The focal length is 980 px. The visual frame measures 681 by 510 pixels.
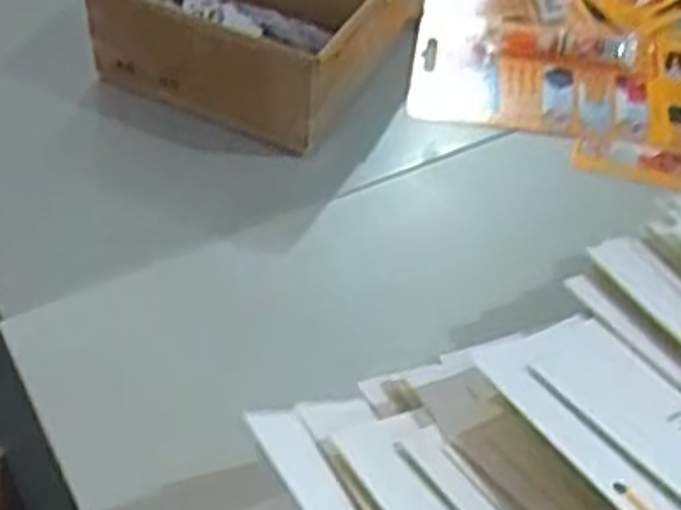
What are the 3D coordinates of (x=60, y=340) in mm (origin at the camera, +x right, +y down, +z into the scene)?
(-142, 43, 484)

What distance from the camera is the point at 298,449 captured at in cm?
37.5

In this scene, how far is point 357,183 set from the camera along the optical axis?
57.1cm

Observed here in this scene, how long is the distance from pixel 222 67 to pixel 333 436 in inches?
10.42

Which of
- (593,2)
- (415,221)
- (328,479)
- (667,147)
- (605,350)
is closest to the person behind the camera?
(328,479)

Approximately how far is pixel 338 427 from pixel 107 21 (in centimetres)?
31.7

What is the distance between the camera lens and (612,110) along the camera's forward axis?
62.1cm

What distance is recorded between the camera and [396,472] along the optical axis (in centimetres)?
38.0

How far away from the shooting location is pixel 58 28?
639mm

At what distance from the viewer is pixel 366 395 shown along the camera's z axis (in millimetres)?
422

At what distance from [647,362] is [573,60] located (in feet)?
0.91

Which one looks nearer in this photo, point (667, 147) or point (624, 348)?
point (624, 348)

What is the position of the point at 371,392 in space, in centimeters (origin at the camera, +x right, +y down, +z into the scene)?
(1.3, 6.0, 42.3)

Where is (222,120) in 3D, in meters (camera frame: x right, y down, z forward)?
(-0.073, -0.082, 0.598)

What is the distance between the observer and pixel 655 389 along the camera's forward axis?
0.41 meters

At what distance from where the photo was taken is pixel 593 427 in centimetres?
38.4

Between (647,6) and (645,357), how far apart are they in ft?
1.10

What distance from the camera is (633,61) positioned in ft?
2.13

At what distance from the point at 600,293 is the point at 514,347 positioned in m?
0.06

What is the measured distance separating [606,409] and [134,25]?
0.35m

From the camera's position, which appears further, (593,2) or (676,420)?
(593,2)

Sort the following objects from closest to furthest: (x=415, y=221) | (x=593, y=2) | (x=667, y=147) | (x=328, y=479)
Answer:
(x=328, y=479) → (x=415, y=221) → (x=667, y=147) → (x=593, y=2)

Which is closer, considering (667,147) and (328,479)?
(328,479)
